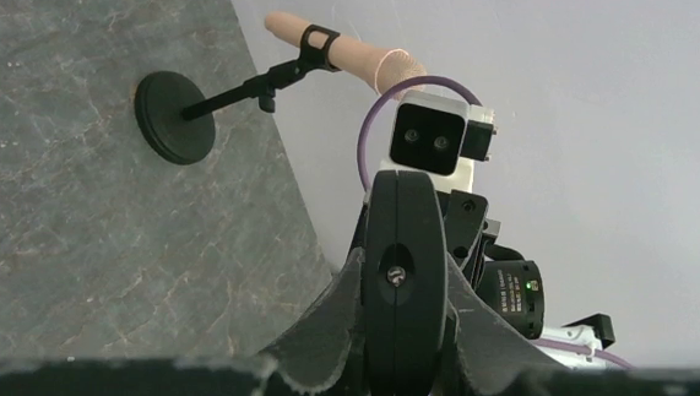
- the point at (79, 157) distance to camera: 21.4 in
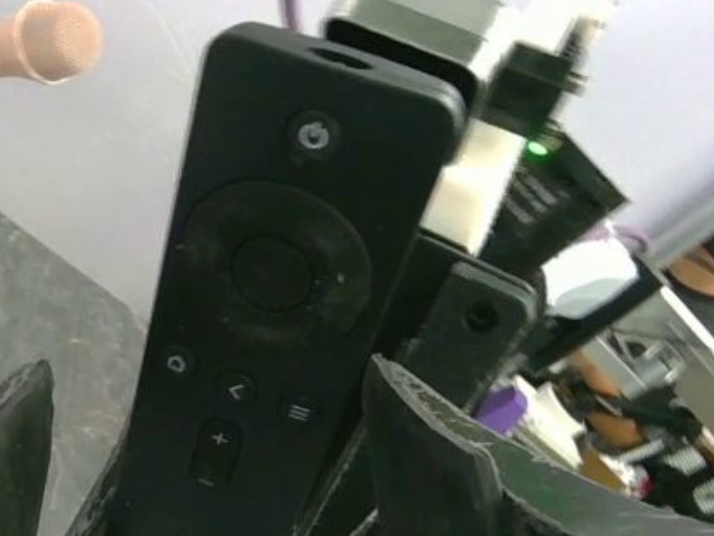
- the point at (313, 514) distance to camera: 6.3 in
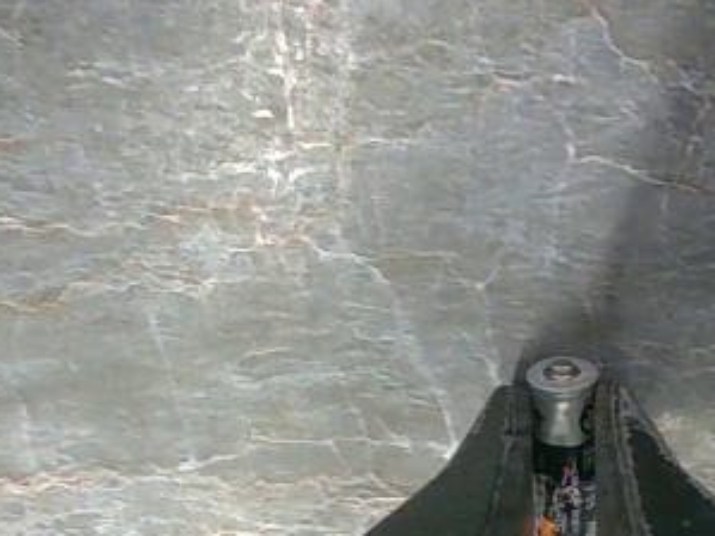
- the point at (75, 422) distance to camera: 6.8 in
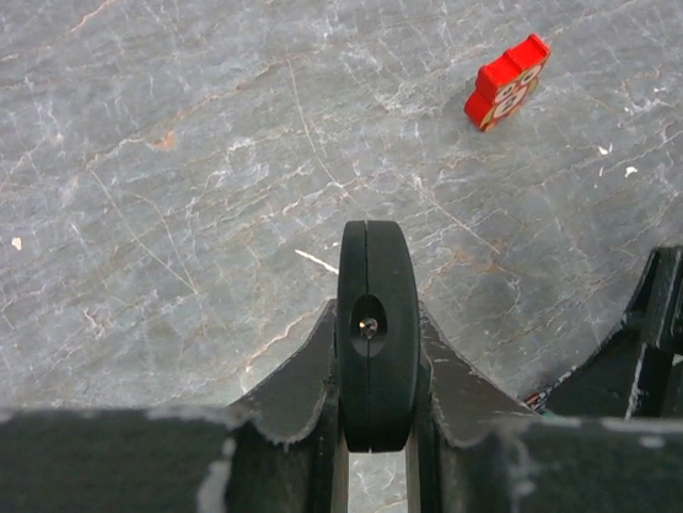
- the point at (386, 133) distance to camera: 15.8 in
